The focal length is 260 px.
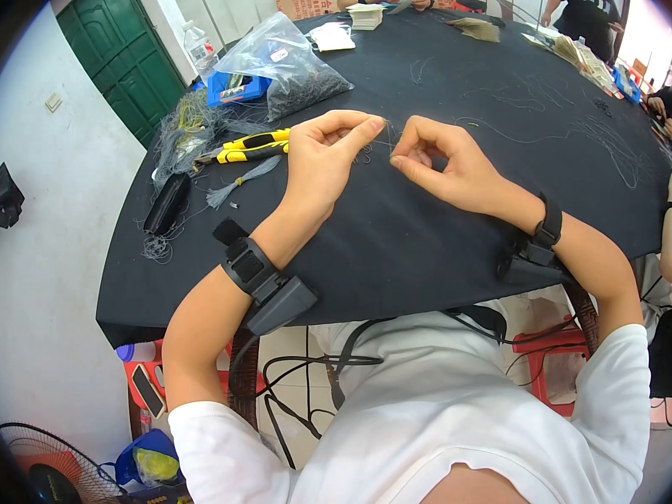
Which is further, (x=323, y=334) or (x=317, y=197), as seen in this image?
(x=323, y=334)

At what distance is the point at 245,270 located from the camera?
0.202 meters

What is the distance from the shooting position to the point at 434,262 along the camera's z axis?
0.802 ft

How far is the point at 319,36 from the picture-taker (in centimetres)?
54.4

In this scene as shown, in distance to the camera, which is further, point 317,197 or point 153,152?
point 153,152

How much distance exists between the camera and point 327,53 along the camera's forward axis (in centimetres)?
50.1

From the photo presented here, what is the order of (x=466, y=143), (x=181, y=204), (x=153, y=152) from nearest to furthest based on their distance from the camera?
(x=466, y=143) → (x=181, y=204) → (x=153, y=152)

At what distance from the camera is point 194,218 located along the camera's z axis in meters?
0.330

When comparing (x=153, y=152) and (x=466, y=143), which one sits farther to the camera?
(x=153, y=152)

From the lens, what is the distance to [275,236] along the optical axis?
0.672 feet

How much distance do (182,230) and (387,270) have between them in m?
0.290

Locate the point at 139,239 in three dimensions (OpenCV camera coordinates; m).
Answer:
(-0.332, -0.021, 0.339)

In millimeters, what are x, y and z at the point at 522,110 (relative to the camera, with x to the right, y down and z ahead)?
(332, -258, 319)

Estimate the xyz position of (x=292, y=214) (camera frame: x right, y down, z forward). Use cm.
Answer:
(-3.4, -2.9, 19.9)

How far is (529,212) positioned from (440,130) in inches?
4.41

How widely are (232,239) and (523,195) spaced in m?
0.261

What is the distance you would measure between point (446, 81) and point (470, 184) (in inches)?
13.46

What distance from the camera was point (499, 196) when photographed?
18.5cm

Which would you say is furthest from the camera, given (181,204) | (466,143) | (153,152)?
(153,152)

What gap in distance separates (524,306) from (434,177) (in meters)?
1.020

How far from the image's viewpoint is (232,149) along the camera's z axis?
0.355 meters

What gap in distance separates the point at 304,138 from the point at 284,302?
0.142m

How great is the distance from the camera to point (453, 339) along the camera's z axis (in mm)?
324
